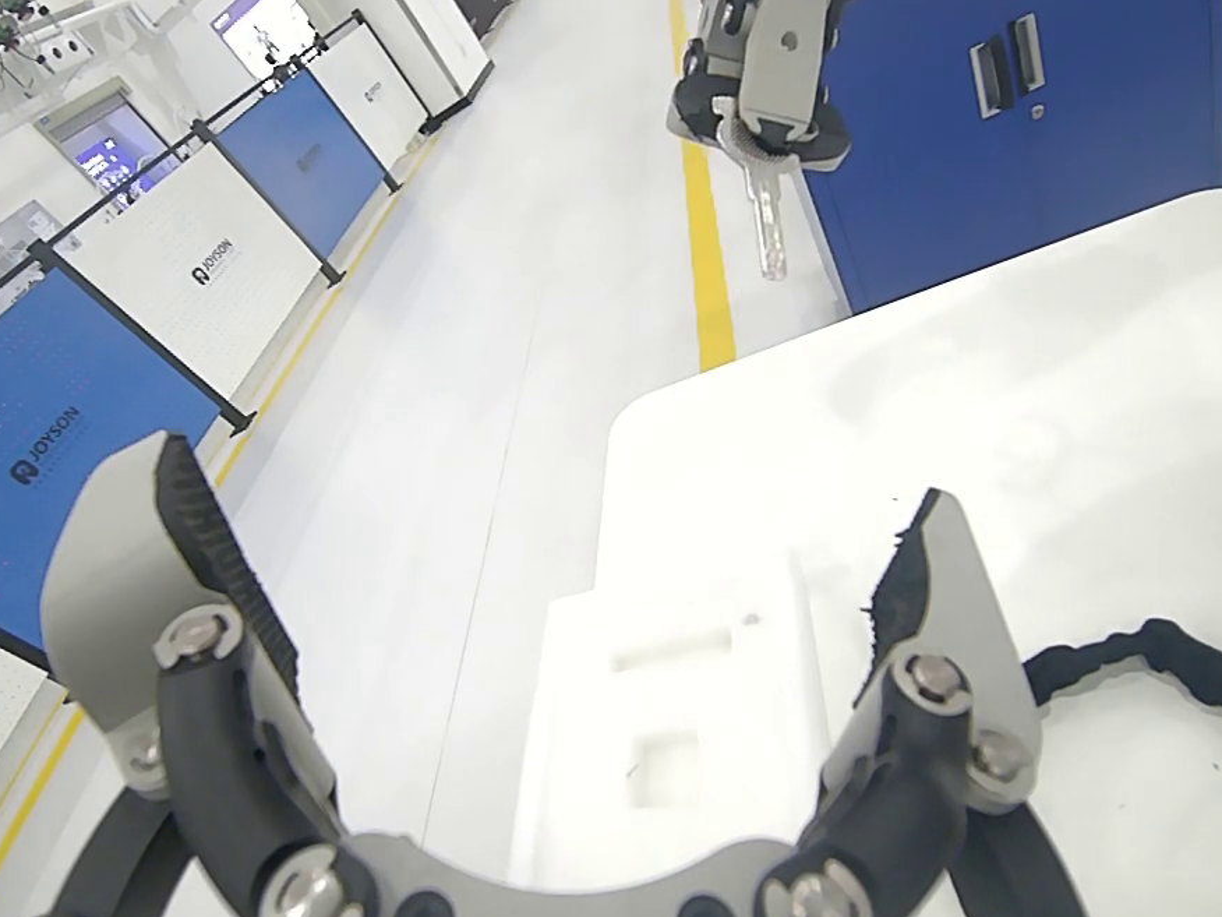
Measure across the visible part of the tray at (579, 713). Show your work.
Actual span ≈ 20.5 cm
Edge pixels: (525, 752), (821, 702)
Span in the image = √((821 − 525)² + (752 − 702)²) = 300 px
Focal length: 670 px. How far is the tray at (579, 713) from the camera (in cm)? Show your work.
Distance = focal length × actual span ÷ span in the image = 670 × 20.5 ÷ 300 = 45.8 cm
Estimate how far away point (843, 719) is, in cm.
41.0
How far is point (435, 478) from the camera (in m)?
2.070
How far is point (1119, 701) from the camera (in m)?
0.340
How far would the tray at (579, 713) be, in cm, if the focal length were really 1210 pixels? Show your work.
Distance = focal length × actual span ÷ span in the image = 1210 × 20.5 ÷ 300 = 82.7 cm
